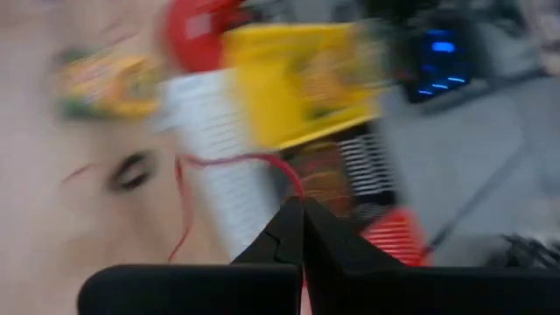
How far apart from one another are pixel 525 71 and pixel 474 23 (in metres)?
0.531

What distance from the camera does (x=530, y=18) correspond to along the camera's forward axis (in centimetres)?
197.5

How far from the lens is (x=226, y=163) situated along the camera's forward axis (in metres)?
0.276

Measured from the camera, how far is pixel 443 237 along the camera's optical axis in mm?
2176

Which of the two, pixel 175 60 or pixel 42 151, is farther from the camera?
pixel 175 60

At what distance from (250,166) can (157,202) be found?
0.153 m

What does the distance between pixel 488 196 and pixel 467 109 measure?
85.0cm

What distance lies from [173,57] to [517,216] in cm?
363.3

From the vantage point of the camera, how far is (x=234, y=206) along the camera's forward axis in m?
0.272

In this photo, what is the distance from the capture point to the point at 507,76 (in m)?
2.193

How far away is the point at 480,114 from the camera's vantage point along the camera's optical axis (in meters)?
2.754

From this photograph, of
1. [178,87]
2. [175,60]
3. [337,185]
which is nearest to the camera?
[178,87]

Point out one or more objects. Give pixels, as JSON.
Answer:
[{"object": "red rubber band", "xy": [229, 159]}]

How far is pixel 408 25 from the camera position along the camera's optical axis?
212.6 centimetres

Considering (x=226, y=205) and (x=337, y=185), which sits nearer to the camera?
(x=226, y=205)

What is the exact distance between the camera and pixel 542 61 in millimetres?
2055

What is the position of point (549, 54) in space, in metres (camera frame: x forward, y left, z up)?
(2.018, -1.948, 0.746)

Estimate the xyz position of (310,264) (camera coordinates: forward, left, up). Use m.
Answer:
(0.086, -0.010, -0.032)
